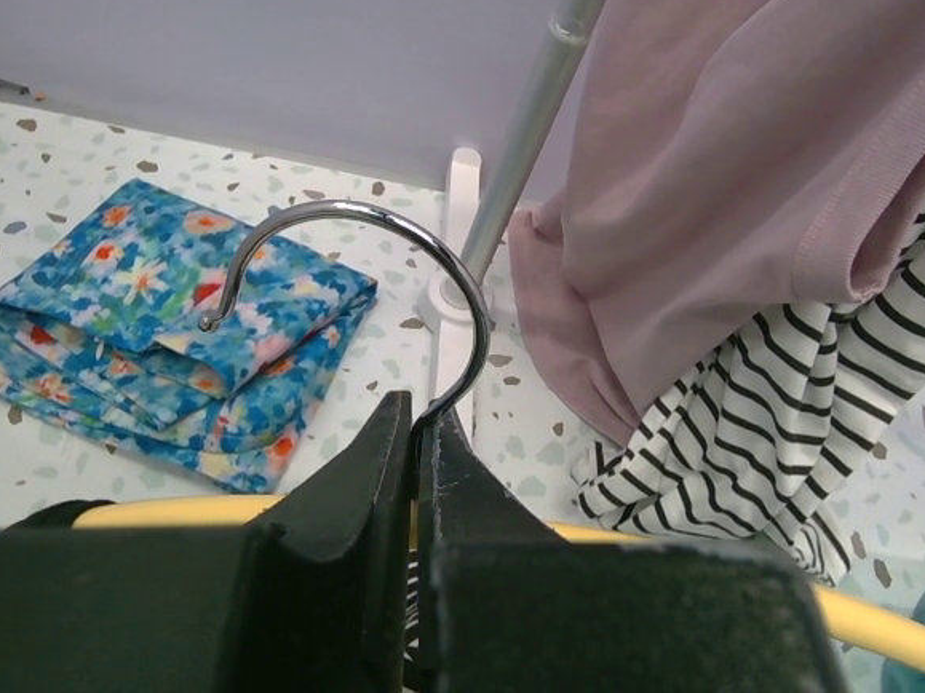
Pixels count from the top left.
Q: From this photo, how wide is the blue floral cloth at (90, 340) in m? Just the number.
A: 0.222
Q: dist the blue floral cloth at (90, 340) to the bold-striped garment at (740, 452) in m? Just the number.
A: 0.434
